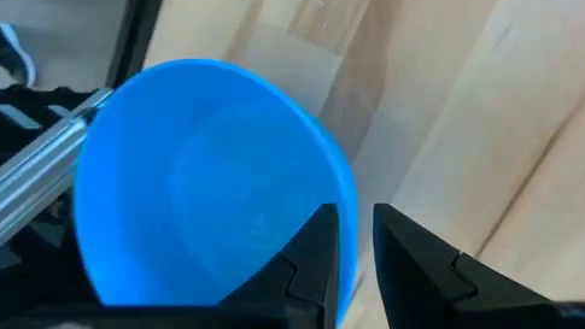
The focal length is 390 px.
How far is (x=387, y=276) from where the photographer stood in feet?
0.292

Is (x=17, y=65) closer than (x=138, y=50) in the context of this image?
No

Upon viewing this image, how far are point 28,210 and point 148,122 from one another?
0.332 ft

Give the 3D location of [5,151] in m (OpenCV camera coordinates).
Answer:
(-0.197, -0.009, 0.286)

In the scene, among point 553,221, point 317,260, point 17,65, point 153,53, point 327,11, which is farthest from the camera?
point 17,65

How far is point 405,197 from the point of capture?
0.153 metres

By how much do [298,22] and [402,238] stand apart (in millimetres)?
113

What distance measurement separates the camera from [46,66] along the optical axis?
137.4 centimetres

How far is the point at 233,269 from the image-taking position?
5.48 inches

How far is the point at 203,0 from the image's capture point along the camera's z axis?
183mm

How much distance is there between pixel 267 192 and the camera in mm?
135

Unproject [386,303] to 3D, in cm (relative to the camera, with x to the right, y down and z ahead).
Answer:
(2.2, 3.3, 9.2)

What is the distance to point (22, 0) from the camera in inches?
54.60

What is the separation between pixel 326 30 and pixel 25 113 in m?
0.302

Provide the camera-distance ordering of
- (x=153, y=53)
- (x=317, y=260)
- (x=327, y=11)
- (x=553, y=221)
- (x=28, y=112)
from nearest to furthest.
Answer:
(x=317, y=260), (x=553, y=221), (x=327, y=11), (x=153, y=53), (x=28, y=112)

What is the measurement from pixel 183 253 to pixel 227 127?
0.048 m

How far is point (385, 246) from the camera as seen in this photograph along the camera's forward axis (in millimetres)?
90

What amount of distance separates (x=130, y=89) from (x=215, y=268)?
0.066 metres

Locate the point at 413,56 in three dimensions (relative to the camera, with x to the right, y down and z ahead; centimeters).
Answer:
(4.6, -4.1, 14.5)

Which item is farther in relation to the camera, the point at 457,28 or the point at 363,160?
the point at 363,160

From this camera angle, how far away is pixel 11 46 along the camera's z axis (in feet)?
4.473

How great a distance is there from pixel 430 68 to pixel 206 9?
0.346 ft

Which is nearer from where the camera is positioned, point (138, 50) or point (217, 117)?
point (217, 117)
